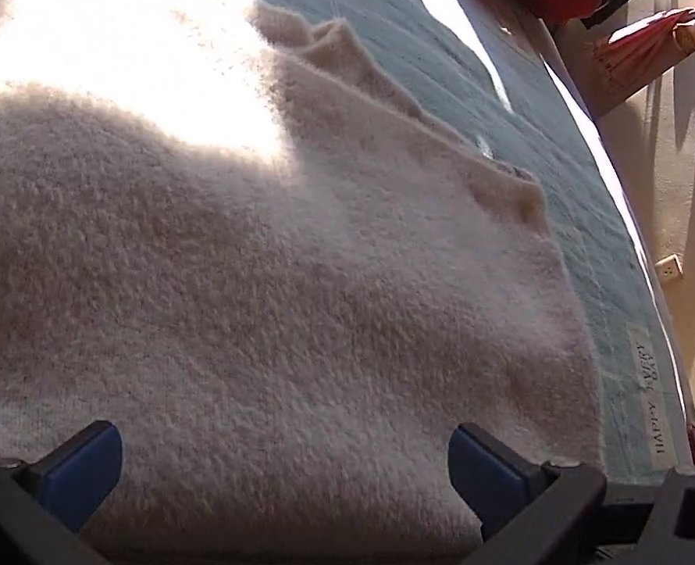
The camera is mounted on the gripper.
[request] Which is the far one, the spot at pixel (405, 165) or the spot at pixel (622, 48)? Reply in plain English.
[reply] The spot at pixel (622, 48) is the more distant one.
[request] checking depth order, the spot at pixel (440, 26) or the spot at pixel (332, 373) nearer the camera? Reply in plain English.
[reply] Going with the spot at pixel (332, 373).
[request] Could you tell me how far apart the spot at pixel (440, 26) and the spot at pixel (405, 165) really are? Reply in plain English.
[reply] 34.7 cm
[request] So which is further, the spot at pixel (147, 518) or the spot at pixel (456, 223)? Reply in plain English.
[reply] The spot at pixel (456, 223) is further.
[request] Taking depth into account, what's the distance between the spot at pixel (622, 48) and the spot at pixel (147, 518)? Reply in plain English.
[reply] Approximately 236.4 cm.
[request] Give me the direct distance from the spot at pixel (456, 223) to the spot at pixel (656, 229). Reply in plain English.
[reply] Looks like 170.3 cm.
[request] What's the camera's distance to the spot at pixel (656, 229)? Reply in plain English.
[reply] 172.6 cm, roughly.
